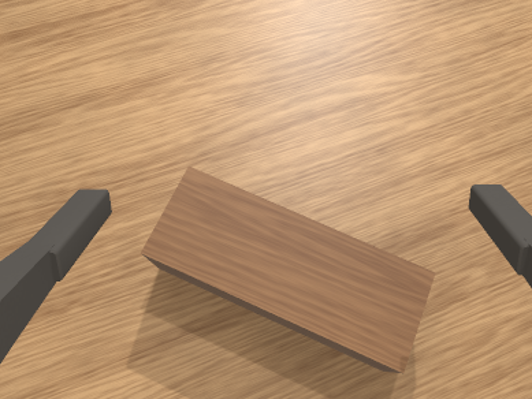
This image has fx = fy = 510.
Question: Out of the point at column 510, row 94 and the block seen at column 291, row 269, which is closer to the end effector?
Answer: the block seen at column 291, row 269

